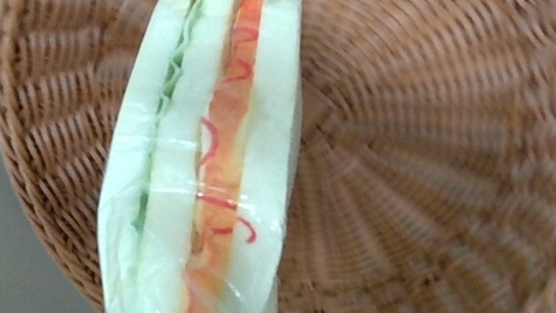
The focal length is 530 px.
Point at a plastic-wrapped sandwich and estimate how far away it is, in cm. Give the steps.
Pixel: (205, 140)
Edges: (99, 205), (285, 221)
Span in the image = √((285 − 99)² + (221 − 205)²) = 187 px
Real span ≈ 4.8 cm
Distance from the camera = focal length × real span ÷ span in the image = 530 × 4.8 ÷ 187 = 13.6 cm
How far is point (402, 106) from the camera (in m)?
0.257
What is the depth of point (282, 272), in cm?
30.3
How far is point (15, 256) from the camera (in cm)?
35.8
